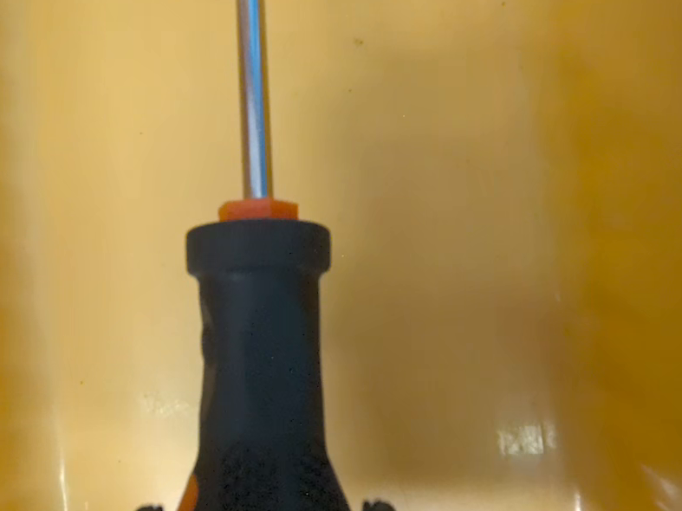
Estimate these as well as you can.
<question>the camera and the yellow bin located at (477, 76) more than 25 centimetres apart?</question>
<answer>nope</answer>
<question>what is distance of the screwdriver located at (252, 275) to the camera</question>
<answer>9.0 centimetres</answer>
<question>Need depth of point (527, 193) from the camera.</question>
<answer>14.0 centimetres</answer>
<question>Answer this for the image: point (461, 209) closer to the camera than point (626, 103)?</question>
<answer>nope</answer>
